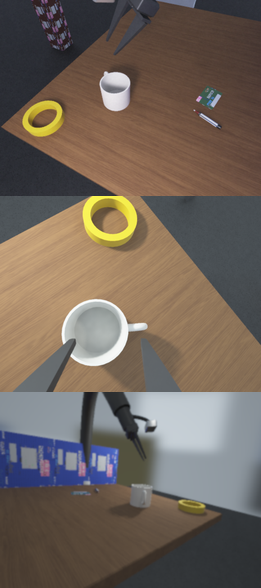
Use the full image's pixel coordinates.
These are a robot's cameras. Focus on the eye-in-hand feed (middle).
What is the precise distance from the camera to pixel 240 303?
4.652 feet

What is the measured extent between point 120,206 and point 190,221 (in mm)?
1394

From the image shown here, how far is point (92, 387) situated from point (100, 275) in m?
0.194

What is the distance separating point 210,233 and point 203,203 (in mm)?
330

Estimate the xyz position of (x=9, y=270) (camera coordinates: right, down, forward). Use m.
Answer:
(-0.209, -0.041, 0.273)

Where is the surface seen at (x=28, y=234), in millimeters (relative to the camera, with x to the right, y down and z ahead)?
(-188, -110, 290)

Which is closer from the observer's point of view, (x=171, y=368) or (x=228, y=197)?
(x=171, y=368)

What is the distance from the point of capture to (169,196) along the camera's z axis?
1.489m

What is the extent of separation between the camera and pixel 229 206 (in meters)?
1.601

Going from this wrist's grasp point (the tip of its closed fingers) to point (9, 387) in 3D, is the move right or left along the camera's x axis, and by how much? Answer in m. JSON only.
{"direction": "left", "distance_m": 0.171}

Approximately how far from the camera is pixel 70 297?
283 mm

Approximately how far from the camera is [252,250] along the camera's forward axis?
1552 millimetres

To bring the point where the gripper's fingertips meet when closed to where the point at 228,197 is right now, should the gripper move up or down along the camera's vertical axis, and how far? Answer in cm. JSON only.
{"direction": "up", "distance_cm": 102.3}

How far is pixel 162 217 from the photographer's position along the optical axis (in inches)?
56.45

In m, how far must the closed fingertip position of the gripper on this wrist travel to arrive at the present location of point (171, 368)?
0.234

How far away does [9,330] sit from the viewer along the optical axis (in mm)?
257

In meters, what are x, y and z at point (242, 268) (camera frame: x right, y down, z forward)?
(1.064, -0.246, 1.492)

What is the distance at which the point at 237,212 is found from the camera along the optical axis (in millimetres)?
1604

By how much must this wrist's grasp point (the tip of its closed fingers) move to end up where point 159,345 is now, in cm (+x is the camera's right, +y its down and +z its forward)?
(7.0, 6.6, 19.1)

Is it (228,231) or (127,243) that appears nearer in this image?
(127,243)

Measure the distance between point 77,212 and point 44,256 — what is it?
0.111m

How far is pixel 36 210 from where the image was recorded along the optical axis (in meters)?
1.237

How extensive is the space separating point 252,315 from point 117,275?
1597 millimetres

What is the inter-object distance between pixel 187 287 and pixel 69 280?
9.30 inches
